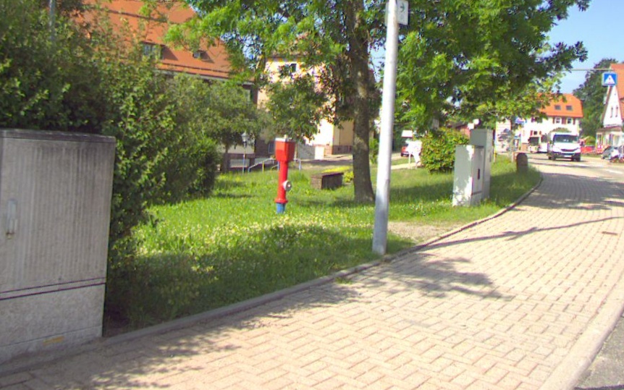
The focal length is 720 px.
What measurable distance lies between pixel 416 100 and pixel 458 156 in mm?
1566

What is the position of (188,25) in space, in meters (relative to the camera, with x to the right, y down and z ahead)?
(-2.23, -2.94, 12.65)

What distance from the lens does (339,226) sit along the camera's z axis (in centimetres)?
948

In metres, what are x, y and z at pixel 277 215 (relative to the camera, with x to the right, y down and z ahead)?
(-0.56, 0.30, 11.37)

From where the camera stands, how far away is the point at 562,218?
12.6m

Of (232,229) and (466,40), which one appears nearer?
(232,229)

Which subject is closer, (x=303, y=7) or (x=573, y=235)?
(x=573, y=235)

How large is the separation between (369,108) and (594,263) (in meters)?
8.83

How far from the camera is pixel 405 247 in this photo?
842 cm

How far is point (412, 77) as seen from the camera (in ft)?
40.1

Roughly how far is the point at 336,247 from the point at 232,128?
163ft

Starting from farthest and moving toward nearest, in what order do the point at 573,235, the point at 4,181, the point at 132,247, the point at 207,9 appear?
the point at 207,9
the point at 573,235
the point at 132,247
the point at 4,181

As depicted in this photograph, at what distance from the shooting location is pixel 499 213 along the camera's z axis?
488 inches

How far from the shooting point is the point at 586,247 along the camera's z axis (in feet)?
31.6

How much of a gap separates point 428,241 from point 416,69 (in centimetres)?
434

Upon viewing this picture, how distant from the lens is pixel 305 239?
8.33 meters

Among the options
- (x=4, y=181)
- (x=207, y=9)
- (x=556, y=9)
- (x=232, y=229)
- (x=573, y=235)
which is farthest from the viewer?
(x=556, y=9)

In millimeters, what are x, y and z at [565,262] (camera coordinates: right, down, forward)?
(2736, 687, 8462)

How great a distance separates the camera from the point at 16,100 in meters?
3.90

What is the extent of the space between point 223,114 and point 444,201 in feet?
150

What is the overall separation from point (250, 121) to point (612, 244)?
49816mm

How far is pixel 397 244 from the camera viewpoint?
8.38 meters

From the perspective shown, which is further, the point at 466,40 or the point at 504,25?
the point at 504,25
